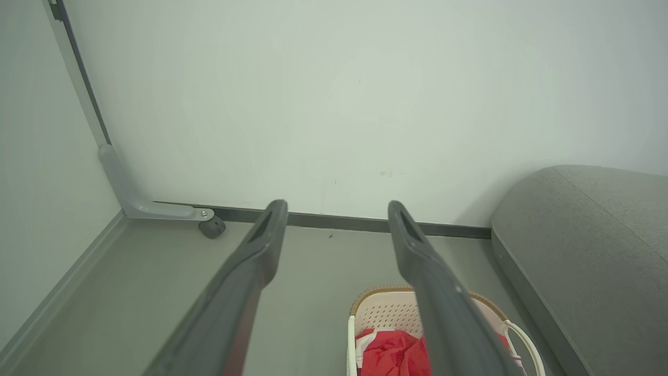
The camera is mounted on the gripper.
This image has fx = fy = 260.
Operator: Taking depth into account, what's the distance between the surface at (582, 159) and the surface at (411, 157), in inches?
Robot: ~17.6 in
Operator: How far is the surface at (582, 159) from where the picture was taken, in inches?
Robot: ~24.6 in
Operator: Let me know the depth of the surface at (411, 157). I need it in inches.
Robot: ~24.5 in
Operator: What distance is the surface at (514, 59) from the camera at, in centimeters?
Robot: ~48.2 cm
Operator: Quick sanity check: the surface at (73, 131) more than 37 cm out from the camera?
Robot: yes
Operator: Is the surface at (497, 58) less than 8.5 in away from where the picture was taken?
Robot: no
